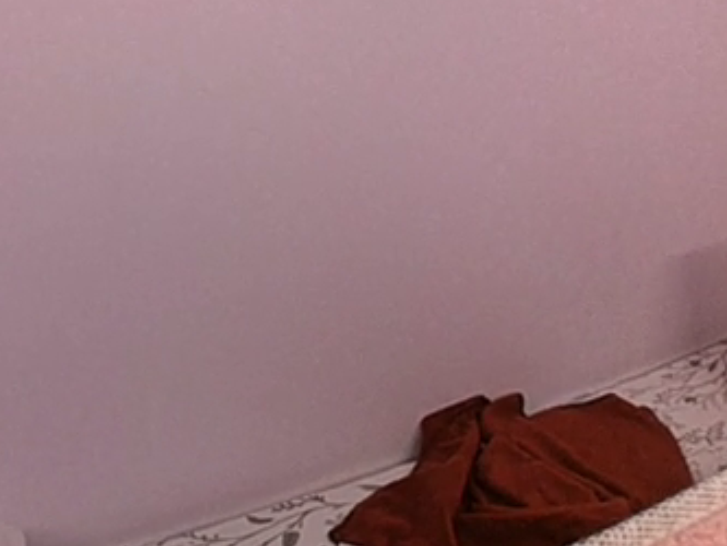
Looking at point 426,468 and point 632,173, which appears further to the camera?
point 632,173

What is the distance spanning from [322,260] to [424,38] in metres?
0.22

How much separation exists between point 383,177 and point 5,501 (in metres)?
0.43

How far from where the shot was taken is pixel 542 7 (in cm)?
68.3

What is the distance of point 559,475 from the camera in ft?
1.87

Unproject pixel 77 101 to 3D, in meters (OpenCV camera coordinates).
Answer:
(-0.215, -0.134, 0.530)

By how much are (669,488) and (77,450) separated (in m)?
0.51

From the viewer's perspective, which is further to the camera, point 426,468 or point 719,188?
point 719,188

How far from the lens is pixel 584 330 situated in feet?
2.59

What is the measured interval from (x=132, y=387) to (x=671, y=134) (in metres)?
0.63

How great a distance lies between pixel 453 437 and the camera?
2.263 feet

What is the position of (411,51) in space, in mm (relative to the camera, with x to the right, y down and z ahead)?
(44, -195, 637)

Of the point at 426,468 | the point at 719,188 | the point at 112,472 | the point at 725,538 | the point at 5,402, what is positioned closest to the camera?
the point at 725,538

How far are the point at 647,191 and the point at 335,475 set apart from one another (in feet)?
1.49

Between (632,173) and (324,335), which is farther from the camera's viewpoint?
(632,173)

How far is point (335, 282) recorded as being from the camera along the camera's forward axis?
2.139 ft

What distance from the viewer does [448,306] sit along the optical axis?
708mm

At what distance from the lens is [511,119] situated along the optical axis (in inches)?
27.29

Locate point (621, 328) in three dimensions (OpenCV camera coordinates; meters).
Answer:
(0.293, 0.059, 0.813)

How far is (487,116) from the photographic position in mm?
682

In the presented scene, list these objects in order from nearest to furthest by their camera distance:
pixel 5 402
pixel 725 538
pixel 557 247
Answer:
pixel 725 538 → pixel 5 402 → pixel 557 247

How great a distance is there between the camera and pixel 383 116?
638 millimetres

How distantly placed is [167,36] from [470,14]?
0.28 meters
